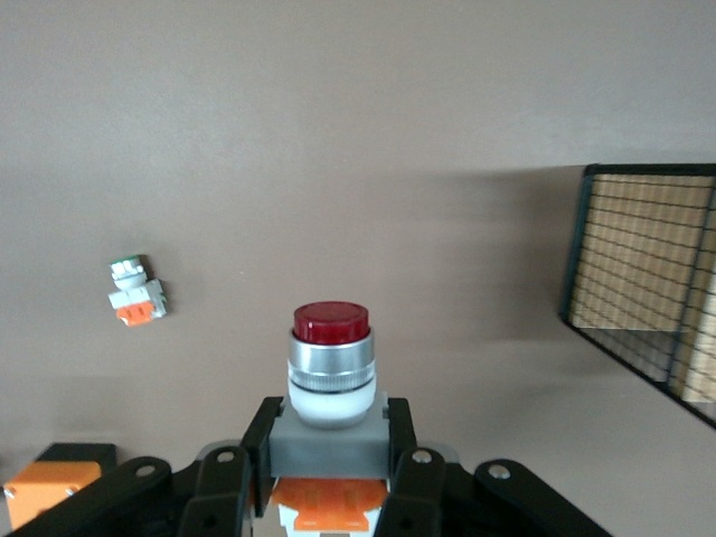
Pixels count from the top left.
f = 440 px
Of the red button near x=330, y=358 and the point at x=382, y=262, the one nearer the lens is the red button near x=330, y=358.
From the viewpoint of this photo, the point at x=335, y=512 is 0.134 meters away.
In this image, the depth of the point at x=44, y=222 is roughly 0.411 meters.
